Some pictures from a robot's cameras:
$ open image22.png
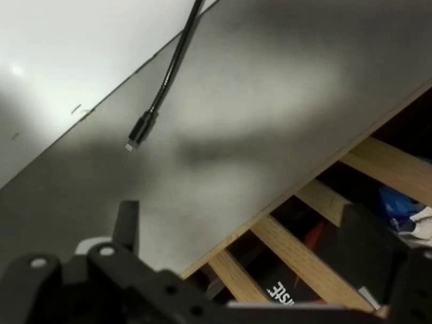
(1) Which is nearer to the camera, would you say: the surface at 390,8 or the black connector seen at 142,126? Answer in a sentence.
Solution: I'd say the black connector seen at 142,126.
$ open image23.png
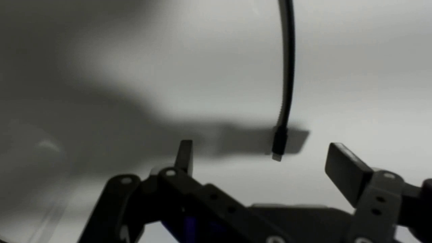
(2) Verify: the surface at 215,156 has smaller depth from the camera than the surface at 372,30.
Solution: nope
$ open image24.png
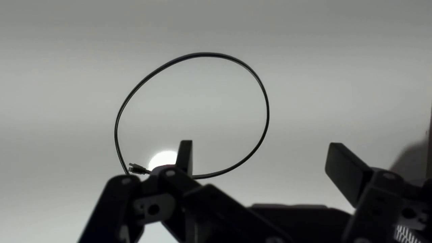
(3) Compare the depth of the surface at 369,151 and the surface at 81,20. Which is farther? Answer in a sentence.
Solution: I'd go with the surface at 369,151.
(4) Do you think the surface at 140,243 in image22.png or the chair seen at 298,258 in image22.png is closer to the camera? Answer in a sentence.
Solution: The surface at 140,243 in image22.png sits closer.
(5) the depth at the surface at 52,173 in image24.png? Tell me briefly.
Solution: Close to 370 millimetres.
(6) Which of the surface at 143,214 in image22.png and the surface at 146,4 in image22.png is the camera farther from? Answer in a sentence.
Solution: That's the surface at 143,214 in image22.png.
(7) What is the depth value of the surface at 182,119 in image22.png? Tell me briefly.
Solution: About 242 millimetres from the camera.
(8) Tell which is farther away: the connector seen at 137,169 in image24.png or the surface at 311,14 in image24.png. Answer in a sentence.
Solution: The connector seen at 137,169 in image24.png lies farther out.
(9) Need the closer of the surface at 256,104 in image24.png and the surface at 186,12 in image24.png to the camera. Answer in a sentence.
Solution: The surface at 186,12 in image24.png is closer to the camera.
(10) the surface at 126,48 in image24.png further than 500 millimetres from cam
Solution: nope
